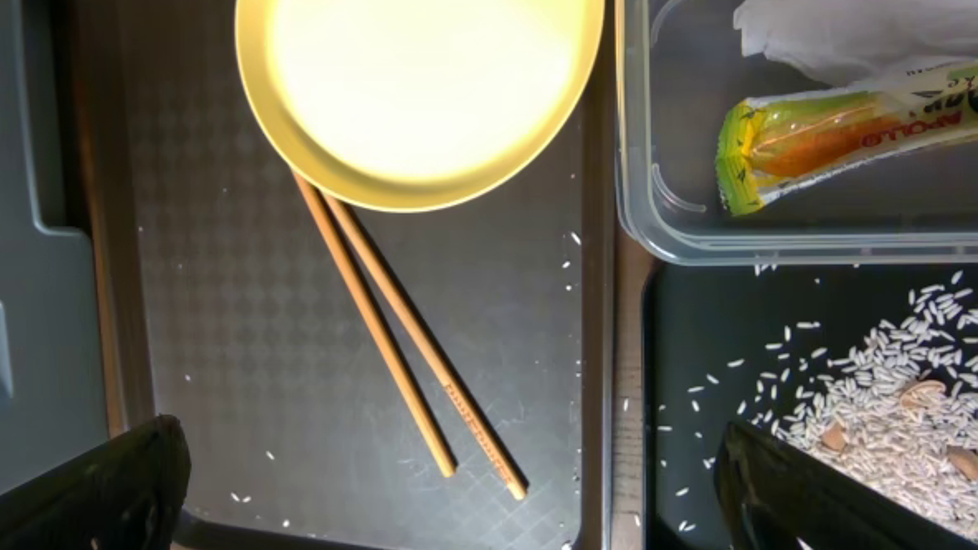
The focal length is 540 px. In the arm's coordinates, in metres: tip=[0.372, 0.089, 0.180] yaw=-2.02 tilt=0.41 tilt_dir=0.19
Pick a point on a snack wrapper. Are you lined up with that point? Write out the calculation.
Snack wrapper: pixel (800, 137)
Spot straight below the gripper: (538, 303)
Offset right in the picture ≈ 0.107 m
Offset up in the picture ≈ 0.078 m
Picture right, in the arm's axes = (cos(yaw), sin(yaw)) = (cos(-2.02), sin(-2.02)) = (-0.434, -0.901)
Picture up, in the arm's axes = (-sin(yaw), cos(yaw)) = (0.901, -0.434)
Move = offset right × picture right + offset up × picture up = 0.107 × (-0.434, -0.901) + 0.078 × (0.901, -0.434) = (0.024, -0.130) m
New position = tip + move = (0.372, 0.089) + (0.024, -0.130) = (0.396, -0.041) m
Distance to move = √(0.024² + (-0.130)²) = 0.132 m
Lined up (within 0.02 m)? 0.132 ≥ 0.02, so no
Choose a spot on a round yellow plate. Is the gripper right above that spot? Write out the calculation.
Round yellow plate: pixel (413, 73)
Spot straight below the gripper: (538, 303)
Offset right in the picture ≈ -0.067 m
Offset up in the picture ≈ 0.118 m
Picture right, in the arm's axes = (cos(yaw), sin(yaw)) = (cos(-2.02), sin(-2.02)) = (-0.434, -0.901)
Picture up, in the arm's axes = (-sin(yaw), cos(yaw)) = (0.901, -0.434)
Move = offset right × picture right + offset up × picture up = -0.067 × (-0.434, -0.901) + 0.118 × (0.901, -0.434) = (0.135, 0.009) m
New position = tip + move = (0.372, 0.089) + (0.135, 0.009) = (0.507, 0.098) m
Distance to move = √(0.135² + 0.009²) = 0.135 m
Lined up (within 0.02 m)? 0.135 ≥ 0.02, so no
